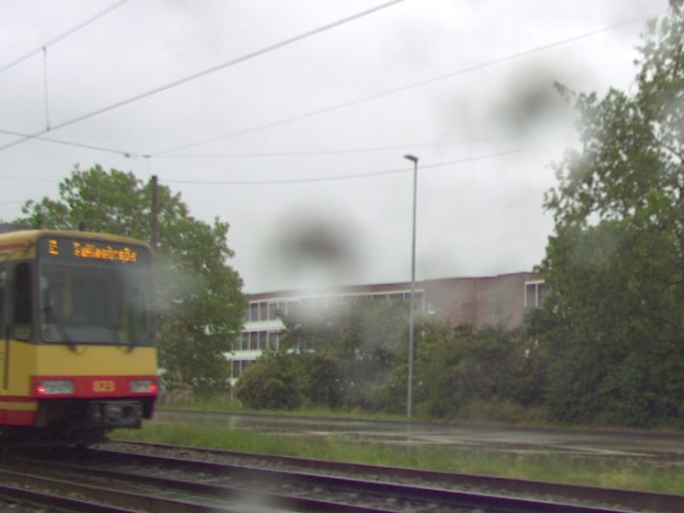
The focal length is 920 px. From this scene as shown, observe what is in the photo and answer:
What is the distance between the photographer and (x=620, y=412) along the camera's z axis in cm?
2833

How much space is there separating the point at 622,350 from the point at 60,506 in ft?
71.4

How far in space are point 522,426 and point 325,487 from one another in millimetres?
20615

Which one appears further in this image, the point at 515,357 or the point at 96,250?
the point at 515,357

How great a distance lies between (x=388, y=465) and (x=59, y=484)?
4.37m

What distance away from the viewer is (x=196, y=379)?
14.3 metres

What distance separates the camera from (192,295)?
48.3 feet

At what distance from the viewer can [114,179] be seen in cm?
6145

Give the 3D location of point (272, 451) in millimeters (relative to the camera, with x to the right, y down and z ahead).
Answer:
(-1091, 3076, 14918)

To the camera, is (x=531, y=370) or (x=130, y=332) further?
(x=531, y=370)

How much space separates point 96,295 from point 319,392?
3755 centimetres

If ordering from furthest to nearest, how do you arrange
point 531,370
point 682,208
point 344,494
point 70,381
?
point 531,370
point 682,208
point 70,381
point 344,494

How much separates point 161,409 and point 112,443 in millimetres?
1492

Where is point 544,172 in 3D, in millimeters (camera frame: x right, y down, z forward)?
(7243, -2928, 32373)

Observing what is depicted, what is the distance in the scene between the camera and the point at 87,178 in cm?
5815

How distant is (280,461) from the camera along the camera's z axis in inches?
568

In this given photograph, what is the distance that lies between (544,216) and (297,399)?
16824mm

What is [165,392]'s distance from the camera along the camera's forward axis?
1394cm

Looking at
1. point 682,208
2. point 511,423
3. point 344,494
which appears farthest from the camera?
point 511,423

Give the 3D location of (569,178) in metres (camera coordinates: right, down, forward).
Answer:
(7.66, -2.54, 30.37)

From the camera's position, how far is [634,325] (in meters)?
34.4

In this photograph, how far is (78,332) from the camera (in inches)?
531

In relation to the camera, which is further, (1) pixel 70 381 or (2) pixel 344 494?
(1) pixel 70 381
